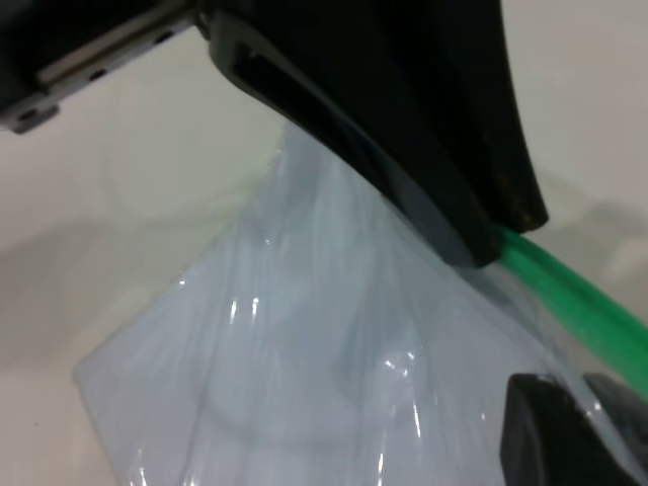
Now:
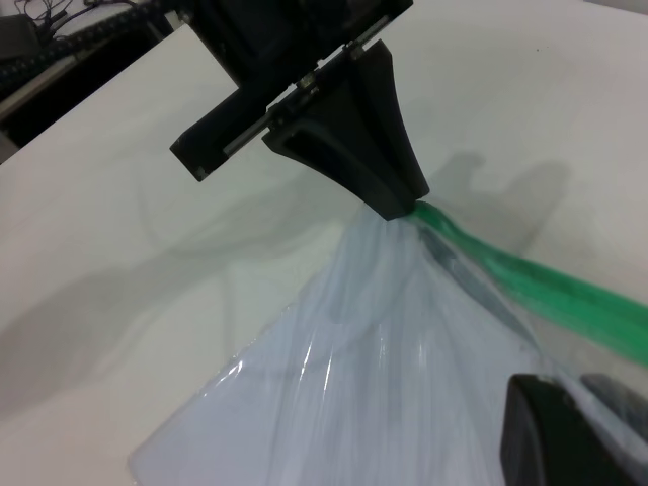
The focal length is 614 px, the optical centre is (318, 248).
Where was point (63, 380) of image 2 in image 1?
[72, 285]
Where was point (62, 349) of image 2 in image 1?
[70, 253]
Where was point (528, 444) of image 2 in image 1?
on the gripper
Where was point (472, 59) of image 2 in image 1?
out of view
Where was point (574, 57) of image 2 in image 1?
out of view
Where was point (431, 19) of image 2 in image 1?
out of view
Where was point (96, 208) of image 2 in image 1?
[105, 104]
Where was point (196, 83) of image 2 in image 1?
out of view
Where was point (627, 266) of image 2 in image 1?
out of view
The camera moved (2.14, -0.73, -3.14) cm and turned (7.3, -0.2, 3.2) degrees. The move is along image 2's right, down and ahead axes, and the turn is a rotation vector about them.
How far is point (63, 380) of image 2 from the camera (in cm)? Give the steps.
In image 1: (72, 285)
Lens distortion: small
Corrected for the turn = (72, 285) rotated by (-7.3, 0.2, -3.2) degrees = (75, 378)
Shift in x = 75 − 63 = 12 px
Pixels from centre = 75 − 318 = -243 px
Depth = (focal length × move right − pixels from centre × move ahead) ÷ shift = (614 × 2.14 − (-243) × (-3.14)) ÷ 12 = (1313.96 − 763.02) ÷ 12 = 550.94 ÷ 12 = 45.9 cm
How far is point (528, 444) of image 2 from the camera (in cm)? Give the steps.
In image 1: it moves with the camera, so can't triangulate
Depth by eye ≈ 9.8 cm
